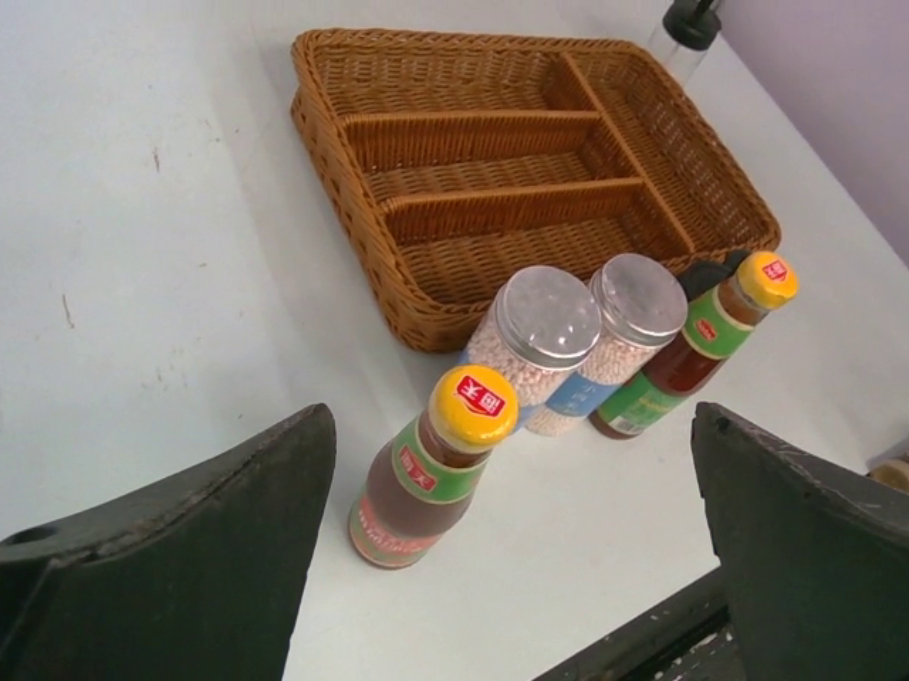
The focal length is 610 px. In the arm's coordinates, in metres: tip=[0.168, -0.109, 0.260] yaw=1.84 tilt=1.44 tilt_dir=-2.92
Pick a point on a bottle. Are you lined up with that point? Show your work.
Bottle: pixel (425, 471)
Where the gripper would land, going straight down: (362, 591)
Offset right in the image: about 0.002 m
Offset up in the image: about 0.023 m
Image right, in the arm's axes = (cos(yaw), sin(yaw)) = (cos(1.84), sin(1.84)) = (-0.266, 0.964)
Image up, in the arm's axes = (-sin(yaw), cos(yaw)) = (-0.964, -0.266)
Move = offset right * image right + offset up * image up = 0.002 * (-0.266, 0.964) + 0.023 * (-0.964, -0.266) = (-0.023, -0.004) m
Goal = tip + move = (0.168, -0.109) + (-0.023, -0.004) = (0.145, -0.113) m
Distance to move = sqrt((-0.023)^2 + (-0.004)^2) = 0.023 m
Lined up (within 0.02 m)? 0.023 >= 0.02, so no
